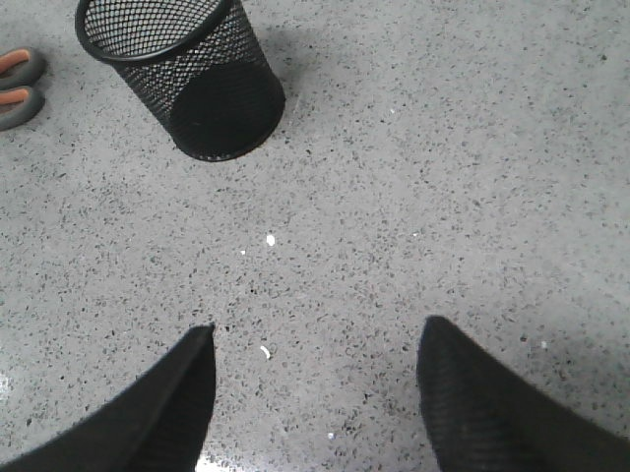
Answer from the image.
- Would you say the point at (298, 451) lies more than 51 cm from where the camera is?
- Nope.
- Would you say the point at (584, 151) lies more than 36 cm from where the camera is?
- Nope.
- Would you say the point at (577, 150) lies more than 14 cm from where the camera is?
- Yep.
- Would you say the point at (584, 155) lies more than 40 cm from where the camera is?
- Nope.
